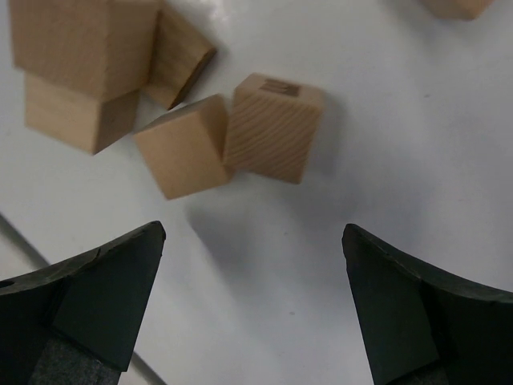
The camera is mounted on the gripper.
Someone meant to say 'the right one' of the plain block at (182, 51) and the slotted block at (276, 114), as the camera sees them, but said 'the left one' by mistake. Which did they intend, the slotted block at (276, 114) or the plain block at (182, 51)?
the slotted block
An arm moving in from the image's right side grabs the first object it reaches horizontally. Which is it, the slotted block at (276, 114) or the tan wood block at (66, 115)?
the slotted block
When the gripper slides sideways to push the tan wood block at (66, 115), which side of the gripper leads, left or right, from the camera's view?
left
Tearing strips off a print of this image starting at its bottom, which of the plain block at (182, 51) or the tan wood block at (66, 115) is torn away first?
the tan wood block
